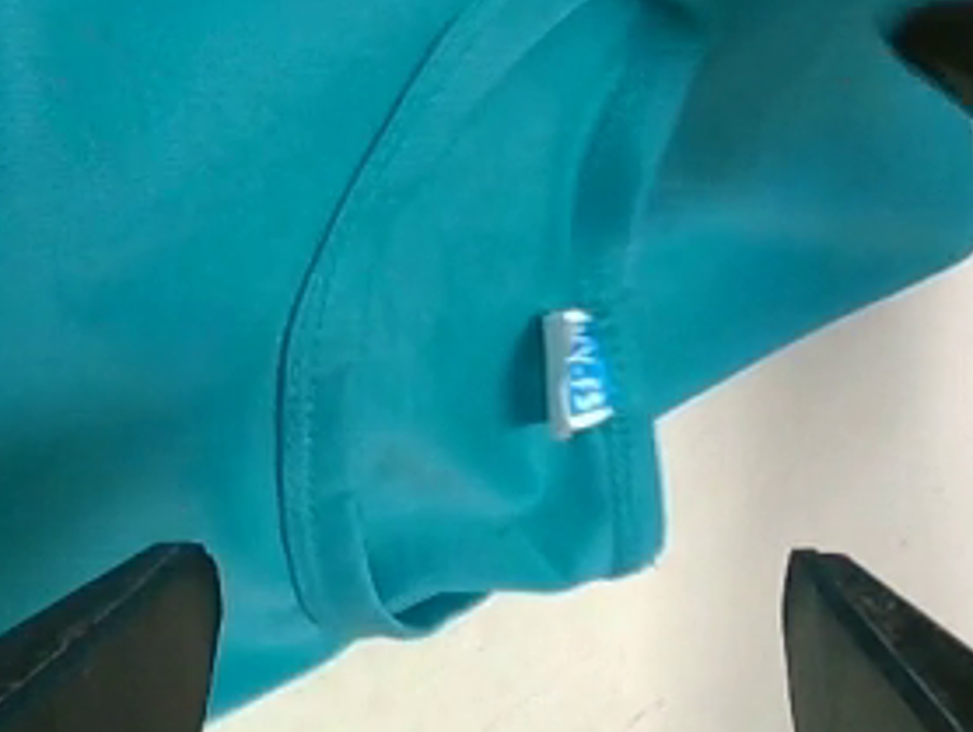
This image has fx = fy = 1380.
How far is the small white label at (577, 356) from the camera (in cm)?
30.3
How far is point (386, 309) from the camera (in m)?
0.249
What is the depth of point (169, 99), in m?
0.193
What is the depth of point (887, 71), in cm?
41.0
